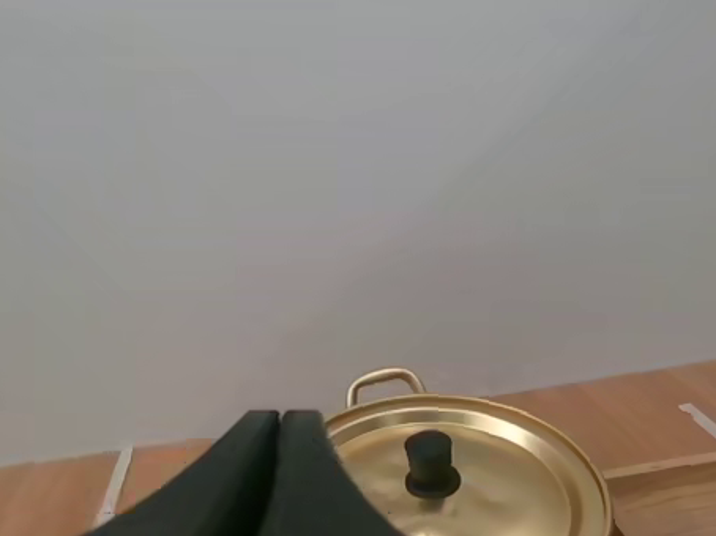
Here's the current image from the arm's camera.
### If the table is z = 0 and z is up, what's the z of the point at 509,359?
30 millimeters

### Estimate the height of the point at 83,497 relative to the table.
0 millimeters

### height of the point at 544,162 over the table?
194 millimeters

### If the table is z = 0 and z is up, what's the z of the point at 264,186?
203 millimeters

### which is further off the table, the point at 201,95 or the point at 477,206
the point at 201,95

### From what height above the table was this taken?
287 millimeters

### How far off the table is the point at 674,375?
0 millimeters

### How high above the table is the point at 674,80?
244 millimeters

